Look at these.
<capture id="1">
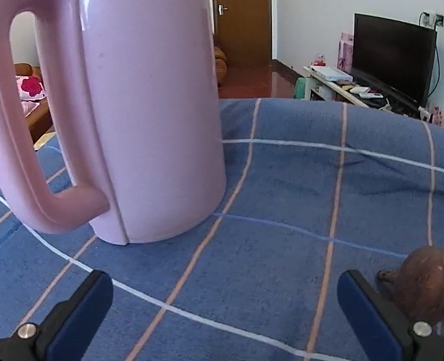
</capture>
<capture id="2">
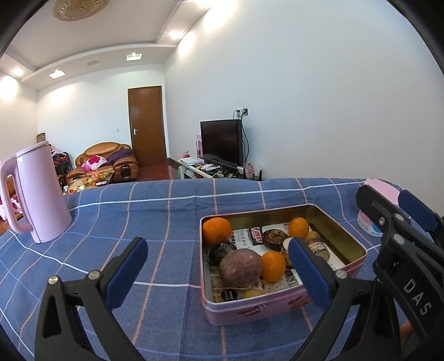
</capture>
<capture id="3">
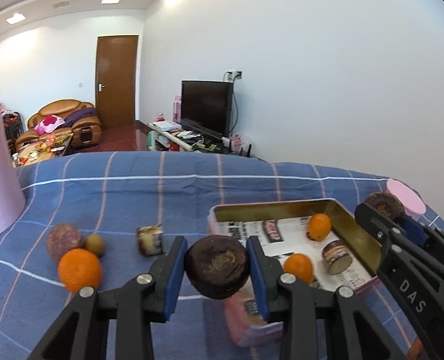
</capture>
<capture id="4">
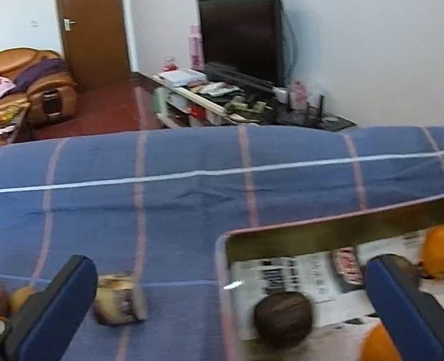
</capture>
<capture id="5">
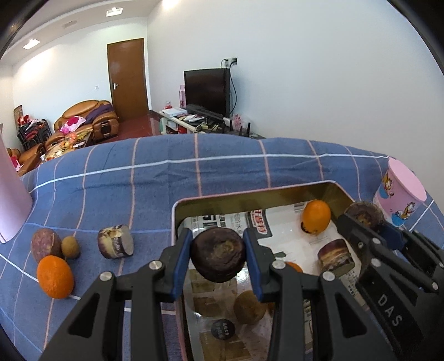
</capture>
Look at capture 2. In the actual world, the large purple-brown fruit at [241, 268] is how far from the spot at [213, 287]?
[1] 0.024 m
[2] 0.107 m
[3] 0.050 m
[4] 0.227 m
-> [3] 0.050 m
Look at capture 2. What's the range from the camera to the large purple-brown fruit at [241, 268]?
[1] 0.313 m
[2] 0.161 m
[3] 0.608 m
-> [2] 0.161 m
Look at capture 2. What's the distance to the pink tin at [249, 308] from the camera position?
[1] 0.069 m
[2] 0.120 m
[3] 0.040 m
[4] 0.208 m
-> [2] 0.120 m
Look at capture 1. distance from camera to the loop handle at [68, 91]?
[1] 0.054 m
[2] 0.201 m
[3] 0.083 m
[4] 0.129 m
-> [4] 0.129 m
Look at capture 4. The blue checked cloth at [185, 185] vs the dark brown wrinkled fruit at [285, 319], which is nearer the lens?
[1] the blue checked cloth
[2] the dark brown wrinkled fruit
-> [2] the dark brown wrinkled fruit
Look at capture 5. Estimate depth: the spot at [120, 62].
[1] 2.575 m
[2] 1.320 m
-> [1] 2.575 m
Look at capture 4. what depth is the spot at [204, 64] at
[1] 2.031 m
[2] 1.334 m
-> [1] 2.031 m
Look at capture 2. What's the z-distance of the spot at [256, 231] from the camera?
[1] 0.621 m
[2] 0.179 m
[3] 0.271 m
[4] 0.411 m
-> [3] 0.271 m
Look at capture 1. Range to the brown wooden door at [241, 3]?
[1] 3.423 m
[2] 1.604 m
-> [1] 3.423 m
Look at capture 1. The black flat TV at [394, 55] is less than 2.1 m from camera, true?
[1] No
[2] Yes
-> [2] Yes
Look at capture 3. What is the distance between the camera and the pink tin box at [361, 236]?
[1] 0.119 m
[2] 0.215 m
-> [2] 0.215 m
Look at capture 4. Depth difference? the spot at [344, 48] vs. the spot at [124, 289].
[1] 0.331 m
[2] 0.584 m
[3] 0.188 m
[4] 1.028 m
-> [4] 1.028 m
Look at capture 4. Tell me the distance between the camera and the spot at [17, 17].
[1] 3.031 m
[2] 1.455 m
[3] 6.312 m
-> [1] 3.031 m
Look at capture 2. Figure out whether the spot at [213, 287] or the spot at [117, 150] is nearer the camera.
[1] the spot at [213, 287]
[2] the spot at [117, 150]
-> [1] the spot at [213, 287]
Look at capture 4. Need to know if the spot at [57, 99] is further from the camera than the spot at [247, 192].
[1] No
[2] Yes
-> [2] Yes
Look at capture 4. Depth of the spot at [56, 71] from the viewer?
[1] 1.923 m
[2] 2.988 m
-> [2] 2.988 m
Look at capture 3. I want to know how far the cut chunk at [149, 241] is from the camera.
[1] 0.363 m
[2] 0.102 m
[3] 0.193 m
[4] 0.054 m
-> [3] 0.193 m
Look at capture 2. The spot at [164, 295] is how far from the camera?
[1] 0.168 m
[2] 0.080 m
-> [1] 0.168 m
